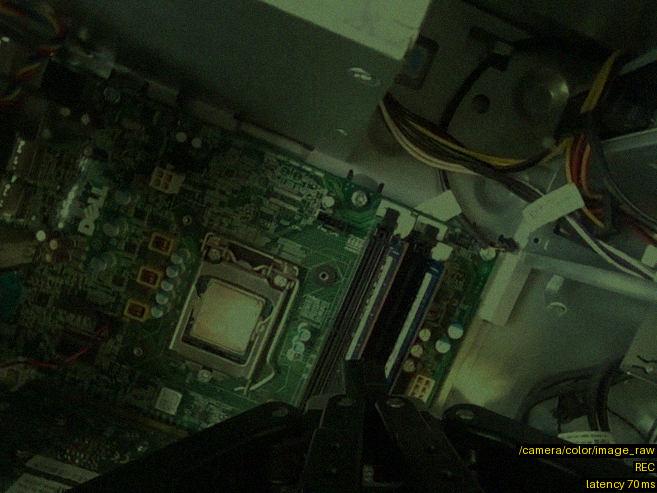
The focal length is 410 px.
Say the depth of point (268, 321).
Approximately 8.2 in.
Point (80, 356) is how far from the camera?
Approximately 8.2 in.
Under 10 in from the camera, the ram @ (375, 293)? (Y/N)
Y.
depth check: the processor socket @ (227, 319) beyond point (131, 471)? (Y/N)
Y.
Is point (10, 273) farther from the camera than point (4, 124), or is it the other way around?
Point (10, 273).
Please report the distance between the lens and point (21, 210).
Approximately 8.0 in.
